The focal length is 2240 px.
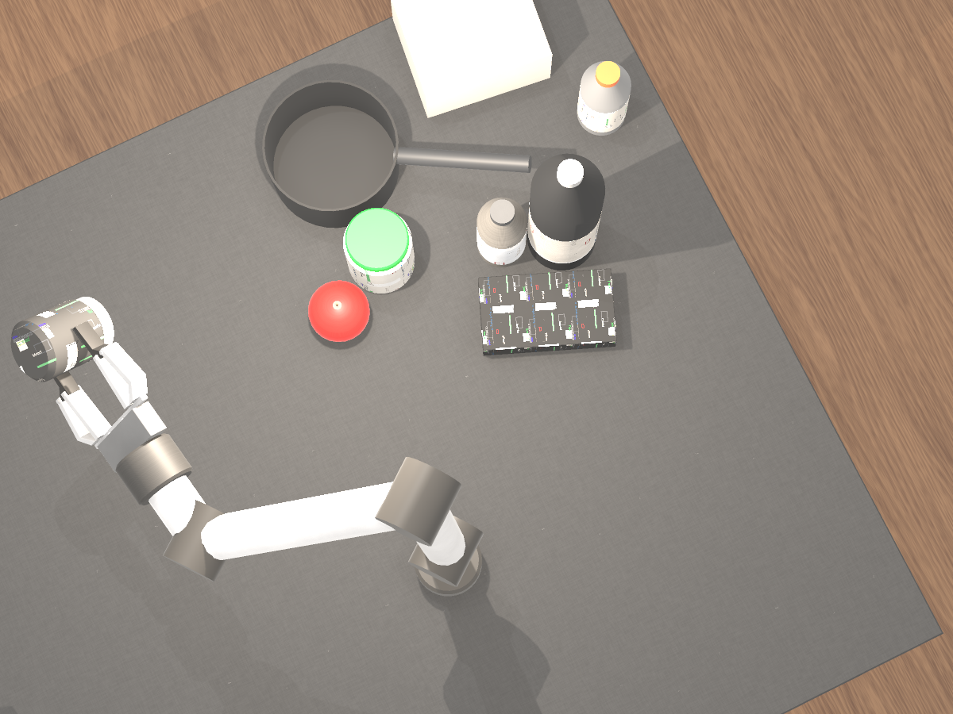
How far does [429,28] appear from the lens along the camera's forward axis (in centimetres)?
281.2

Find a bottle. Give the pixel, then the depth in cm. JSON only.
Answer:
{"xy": [501, 232], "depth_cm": 271.9}

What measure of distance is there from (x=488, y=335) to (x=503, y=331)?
0.77 inches

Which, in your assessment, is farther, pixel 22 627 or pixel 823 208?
pixel 823 208

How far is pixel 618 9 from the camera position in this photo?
362.7 cm

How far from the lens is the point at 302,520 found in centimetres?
232.8

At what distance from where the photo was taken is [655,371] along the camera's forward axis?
9.269 ft

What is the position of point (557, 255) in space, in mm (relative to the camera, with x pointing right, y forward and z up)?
(100, 2770, 126)

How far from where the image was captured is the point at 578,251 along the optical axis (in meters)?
2.766

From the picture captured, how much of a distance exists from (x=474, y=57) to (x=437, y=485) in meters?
0.756

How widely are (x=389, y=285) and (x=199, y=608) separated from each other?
1.526ft

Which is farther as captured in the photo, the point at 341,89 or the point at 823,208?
the point at 823,208

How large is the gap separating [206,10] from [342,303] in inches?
40.48

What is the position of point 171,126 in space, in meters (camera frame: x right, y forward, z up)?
(-0.393, 2.888, 0.298)

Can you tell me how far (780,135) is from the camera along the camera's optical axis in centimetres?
358.6

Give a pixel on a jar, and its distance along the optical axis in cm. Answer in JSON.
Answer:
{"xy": [56, 339], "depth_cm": 242.4}

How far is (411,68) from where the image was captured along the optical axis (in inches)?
113.16

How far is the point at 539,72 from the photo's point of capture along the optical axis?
9.385ft
